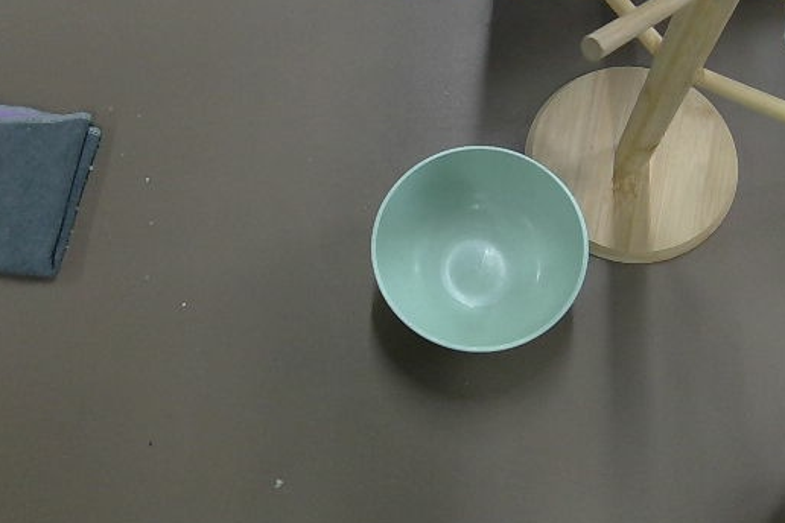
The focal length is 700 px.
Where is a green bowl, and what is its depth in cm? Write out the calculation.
Position in the image: (479, 233)
Endpoints: (405, 174), (553, 322)
Apparent size = sqrt((553 - 405)**2 + (322 - 174)**2) = 209 px
Real size ~ 13.3 cm
Distance from the camera = focal length * real size / apparent size = 700 * 13.3 / 209 = 44.5 cm
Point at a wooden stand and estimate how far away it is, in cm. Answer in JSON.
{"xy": [642, 120], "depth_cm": 42.6}
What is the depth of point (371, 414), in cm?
45.9
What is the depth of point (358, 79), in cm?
54.3
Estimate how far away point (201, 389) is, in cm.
46.8
